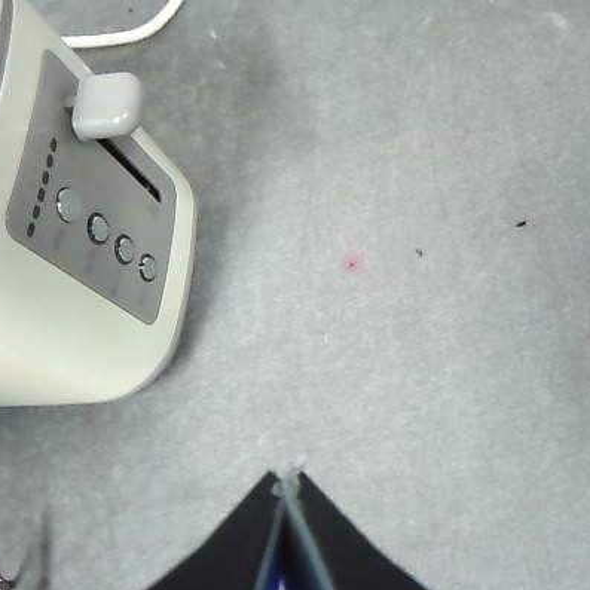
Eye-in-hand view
[request] Tell me how wide the lever is.
[reply] Approximately 2.8 cm.
[request] Estimate the camera's range to the lever.
[reply] That's 26.5 cm.
